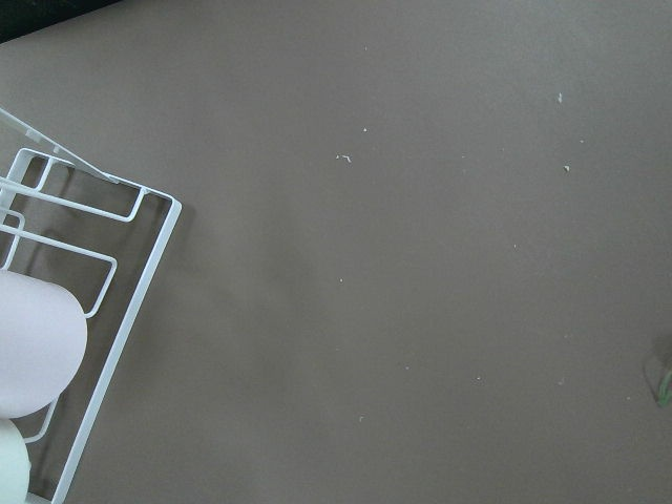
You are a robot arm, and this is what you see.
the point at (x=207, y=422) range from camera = 33.3 cm
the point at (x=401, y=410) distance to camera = 32.7 cm
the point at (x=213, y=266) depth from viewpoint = 35.3 cm
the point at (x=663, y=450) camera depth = 31.4 cm
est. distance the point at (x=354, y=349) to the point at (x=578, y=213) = 18.5 cm
